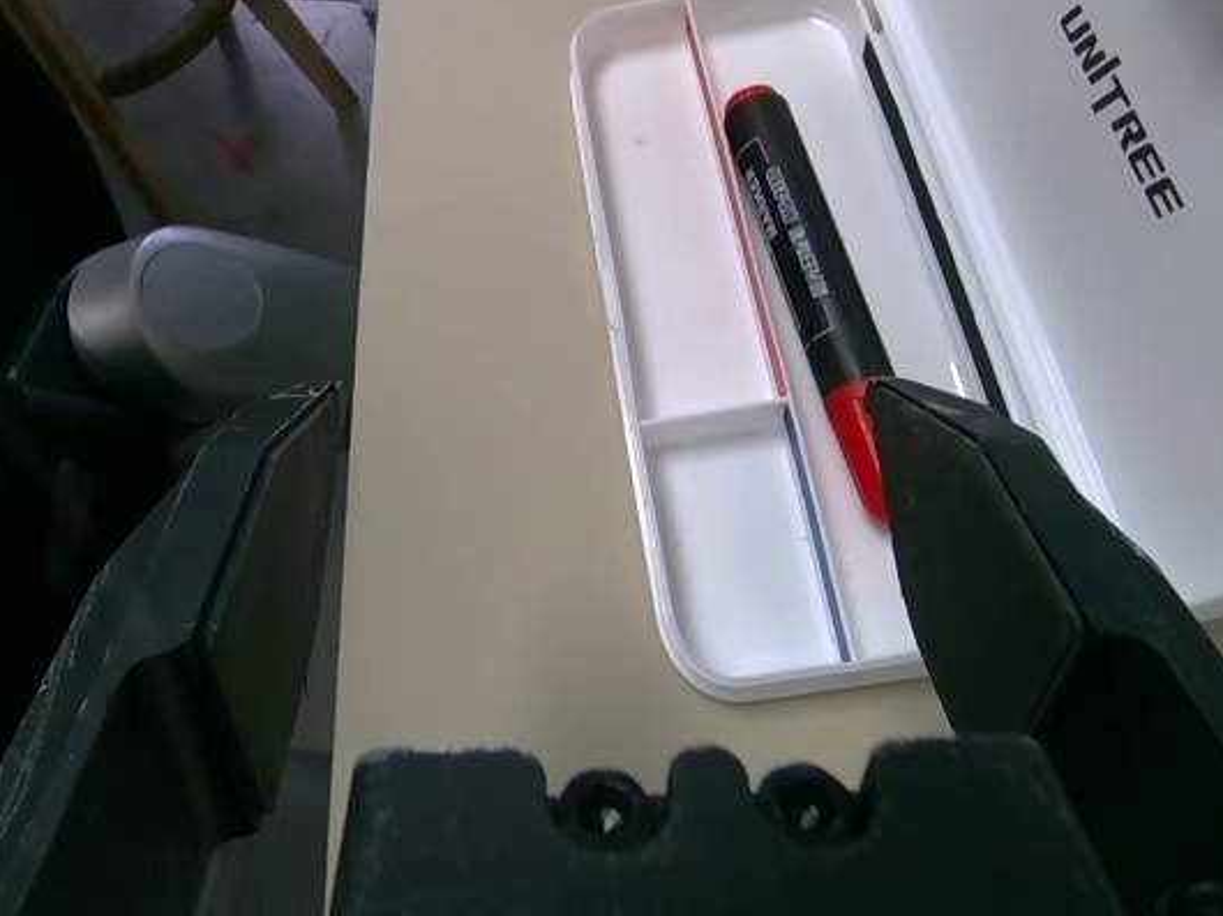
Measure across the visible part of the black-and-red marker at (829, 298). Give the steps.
Actual size ≈ 1.6 cm
Edges: (794, 312), (859, 287)
Apparent size = √((859 - 794)² + (312 - 287)²) = 70 px
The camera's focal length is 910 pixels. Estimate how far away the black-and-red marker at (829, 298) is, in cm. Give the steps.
Depth = focal length × actual size / apparent size = 910 × 1.6 / 70 = 20.8 cm
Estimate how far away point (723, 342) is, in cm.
23.2
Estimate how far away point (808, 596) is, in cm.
20.3
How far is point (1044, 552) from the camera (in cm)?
8.2
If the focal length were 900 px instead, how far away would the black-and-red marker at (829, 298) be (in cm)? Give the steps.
Depth = focal length × actual size / apparent size = 900 × 1.6 / 70 = 20.6 cm
